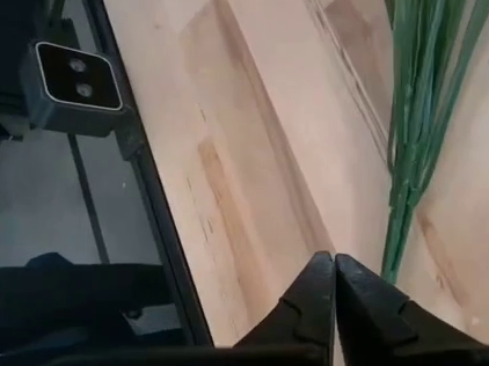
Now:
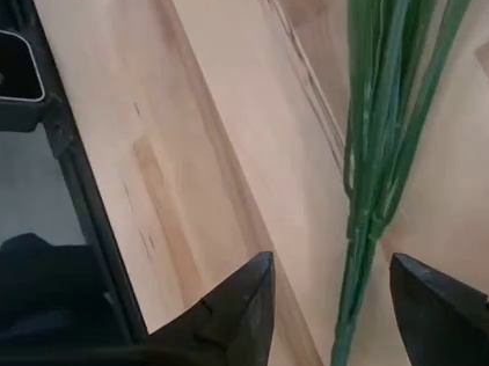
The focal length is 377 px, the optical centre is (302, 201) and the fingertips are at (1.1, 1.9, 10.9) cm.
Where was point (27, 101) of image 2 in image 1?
[109, 109]
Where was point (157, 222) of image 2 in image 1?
[216, 211]
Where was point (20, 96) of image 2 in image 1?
[104, 106]
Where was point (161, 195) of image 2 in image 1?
[222, 188]
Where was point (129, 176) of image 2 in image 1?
[192, 172]
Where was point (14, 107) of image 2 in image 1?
[99, 114]
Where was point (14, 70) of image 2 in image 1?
[100, 85]
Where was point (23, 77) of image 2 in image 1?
[107, 90]
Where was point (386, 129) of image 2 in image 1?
[422, 119]
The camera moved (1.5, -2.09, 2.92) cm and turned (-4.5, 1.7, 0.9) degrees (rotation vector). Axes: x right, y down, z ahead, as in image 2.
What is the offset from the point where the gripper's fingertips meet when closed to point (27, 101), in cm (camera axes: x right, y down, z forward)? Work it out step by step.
In image 1: (109, 109)
Lens distortion: small
Without the rotation = (109, 109) rotated by (4.5, -1.7, -0.9) degrees = (88, 78)
Parallax in x = 88 - 27 = 61 px
Pixels from centre = 88 - 302 = -214 px
Depth = (focal length * move right - pixels from centre * move ahead) / parallax = (377 * 1.5 - (-214) * 2.92) / 61 = (565.5 - (-624.88)) / 61 = 1190.38 / 61 = 19.5 cm
Right of the camera ~ -14.5 cm
Down from the camera ~ -5.3 cm
From the fingertips = (right, down, depth) - fingertips = (-14.5, -5.3, 19.5) - (1.1, 1.9, 10.9) = (-15.6, -7.2, 8.6) cm
Would closing now pinch that exact spot? no
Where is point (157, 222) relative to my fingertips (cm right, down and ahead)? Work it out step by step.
In image 1: (216, 211)
Lens distortion: small
Without the rotation = (216, 211) rotated by (4.5, -1.7, -0.9) degrees = (204, 183)
Parallax in x = 204 - 157 = 47 px
Pixels from centre = 204 - 302 = -98 px
Depth = (focal length * move right - pixels from centre * move ahead) / parallax = (377 * 1.5 - (-98) * 2.92) / 47 = (565.5 - (-286.16)) / 47 = 851.66 / 47 = 18.1 cm
Right of the camera = (x - centre x) * depth / focal length = (157 - 302) * 18.1 / 377 = -7.0 cm
Down from the camera = (y - centre y) * depth / focal length = (222 - 201) * 18.1 / 377 = 1.0 cm
From the fingertips = (right, down, depth) - fingertips = (-7.0, 1.0, 18.1) - (1.1, 1.9, 10.9) = (-8.1, -0.9, 7.2) cm
Would closing now pinch that exact spot? no
